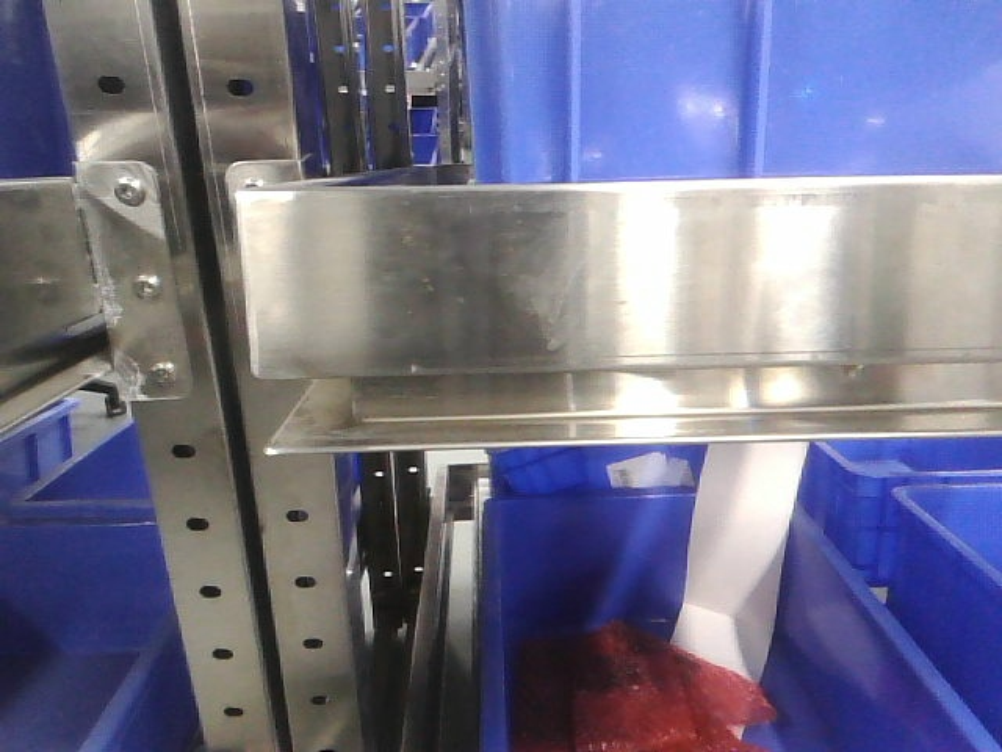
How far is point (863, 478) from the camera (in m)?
0.978
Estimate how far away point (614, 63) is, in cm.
27.8
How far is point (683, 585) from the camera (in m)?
0.919
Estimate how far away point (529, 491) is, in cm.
94.1
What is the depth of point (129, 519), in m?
0.892
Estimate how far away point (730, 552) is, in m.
0.879
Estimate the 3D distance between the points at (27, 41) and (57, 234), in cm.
24.5
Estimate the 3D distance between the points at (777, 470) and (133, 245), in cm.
70.2
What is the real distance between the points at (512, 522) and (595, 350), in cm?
64.5
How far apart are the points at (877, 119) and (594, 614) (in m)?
0.756
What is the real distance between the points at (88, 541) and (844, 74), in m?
0.903
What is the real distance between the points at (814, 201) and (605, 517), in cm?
66.6
